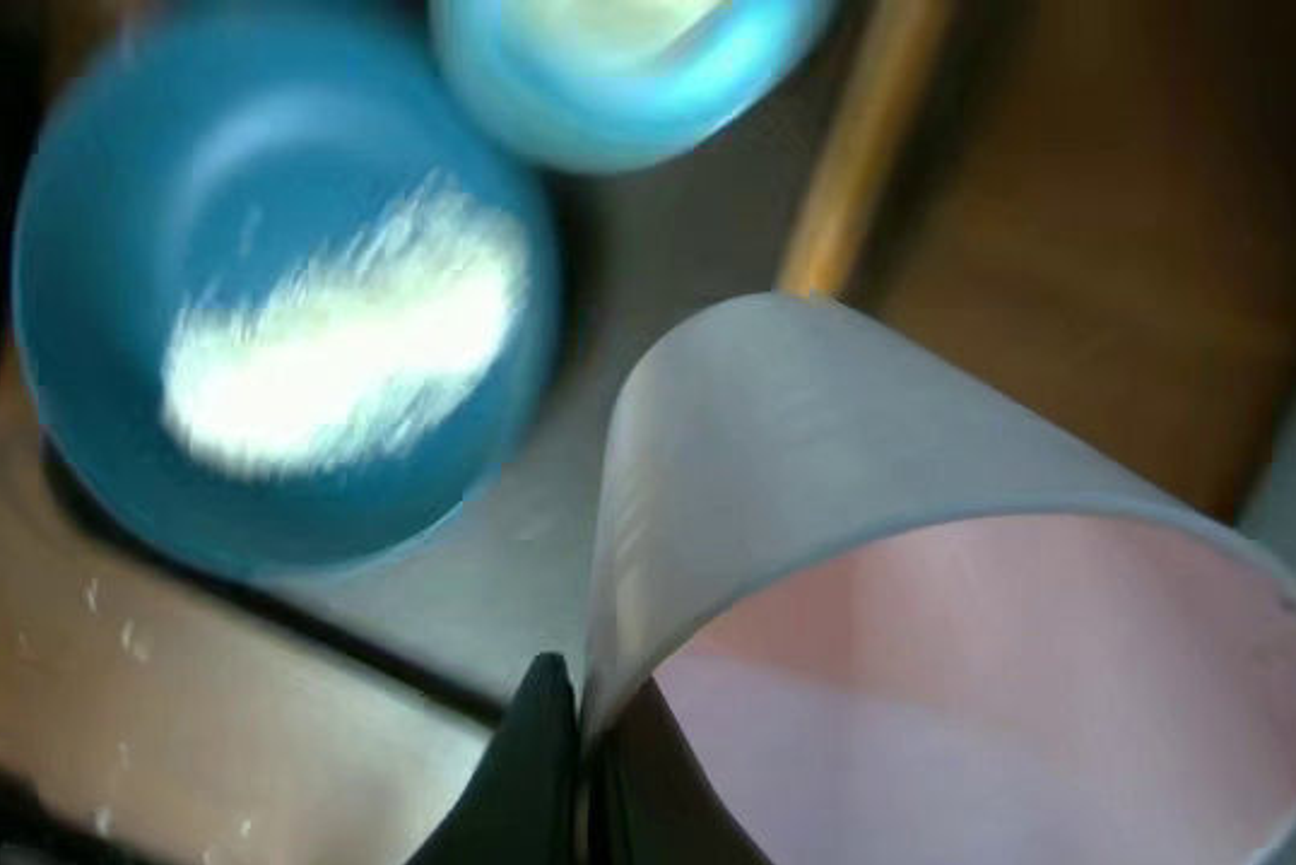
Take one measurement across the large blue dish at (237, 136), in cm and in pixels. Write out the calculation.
True size ≈ 20.8 cm
Edge pixels: (16, 305), (555, 285)
Size in the image = √((555 − 16)² + (305 − 285)²) = 539 px
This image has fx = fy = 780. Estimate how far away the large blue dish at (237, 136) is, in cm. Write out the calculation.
Distance from the camera = focal length × true size ÷ size in the image = 780 × 20.8 ÷ 539 = 30.1 cm
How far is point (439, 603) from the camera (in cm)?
33.8
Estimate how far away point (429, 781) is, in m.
0.352
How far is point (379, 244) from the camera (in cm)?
31.8
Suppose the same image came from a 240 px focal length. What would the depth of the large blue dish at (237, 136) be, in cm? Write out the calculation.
Distance from the camera = focal length × true size ÷ size in the image = 240 × 20.8 ÷ 539 = 9.3 cm
